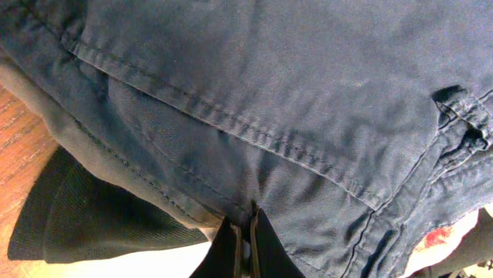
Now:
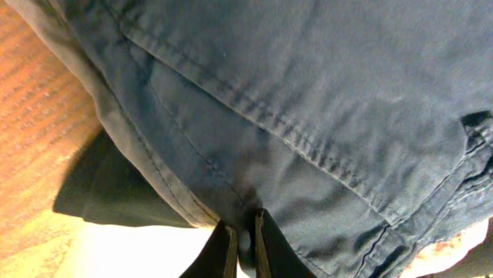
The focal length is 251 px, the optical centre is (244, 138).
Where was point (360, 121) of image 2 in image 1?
[323, 107]
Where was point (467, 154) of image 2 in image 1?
[440, 130]
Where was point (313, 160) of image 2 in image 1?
[277, 151]
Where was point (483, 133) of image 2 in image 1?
[453, 108]
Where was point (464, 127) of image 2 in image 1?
[436, 102]
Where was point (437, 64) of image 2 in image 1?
[395, 40]
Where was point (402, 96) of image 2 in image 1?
[364, 76]
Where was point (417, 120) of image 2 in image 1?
[383, 100]
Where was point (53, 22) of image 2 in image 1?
out of view
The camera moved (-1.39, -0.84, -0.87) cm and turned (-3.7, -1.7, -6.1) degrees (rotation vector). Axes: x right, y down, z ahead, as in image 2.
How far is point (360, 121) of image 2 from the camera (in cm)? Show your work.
In image 1: (323, 107)
Lens distortion: small
Corrected for the turn = (323, 107) rotated by (3.7, 1.7, 6.1) degrees = (336, 99)
Parallax in x = 336 − 360 = -24 px
Pixels from centre = 336 − 244 = 92 px
Depth = (focal length × move right − pixels from centre × move ahead) ÷ parallax = (251 × (-1.39) − 92 × (-0.87)) ÷ (-24) = (-348.89 − (-80.04)) ÷ (-24) = -268.85 ÷ (-24) = 11.2 cm
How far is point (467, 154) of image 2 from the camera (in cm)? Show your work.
In image 1: (440, 130)
Lens distortion: small
Corrected for the turn = (440, 130) rotated by (3.7, 1.7, 6.1) degrees = (453, 135)
Parallax in y = 135 − 154 = -19 px
Pixels from centre = 135 − 138 = -3 px
Depth = (focal length × move down − pixels from centre × move ahead) ÷ parallax = (251 × (-0.84) − (-3) × (-0.87)) ÷ (-19) = (-210.84 − 2.61) ÷ (-19) = -213.45 ÷ (-19) = 11.2 cm
